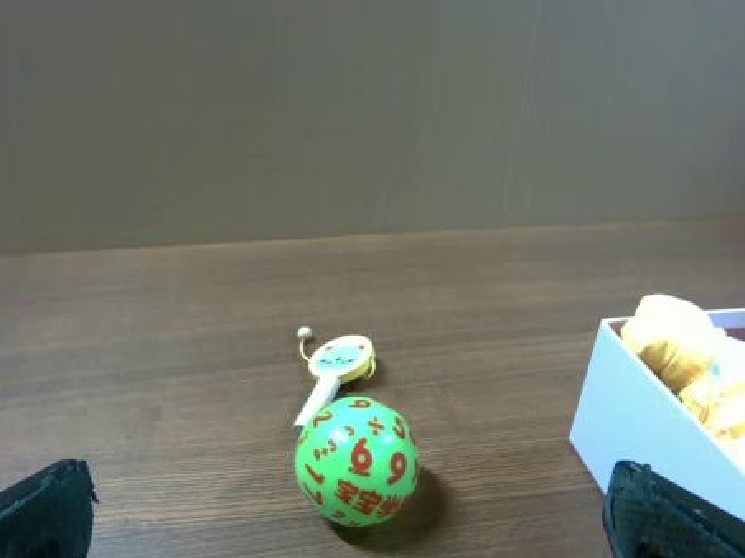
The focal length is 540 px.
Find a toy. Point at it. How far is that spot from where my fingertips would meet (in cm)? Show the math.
Where the fingertips would meet: pixel (347, 487), depth ≈ 9.5 cm
Toy: pixel (356, 446), depth ≈ 25.8 cm
Forward = object depth − fingertip depth = 25.8 − 9.5 = 16.3 cm
Right of the fingertips ≈ 0.3 cm
Down from the fingertips ≈ 3.8 cm
Distance = √(forward² + right² + down²) = √(16.3² + 0.3² + 3.8²) = 16.7 cm
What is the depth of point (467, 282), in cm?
53.2
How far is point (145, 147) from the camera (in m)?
0.558
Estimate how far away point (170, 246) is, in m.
0.616
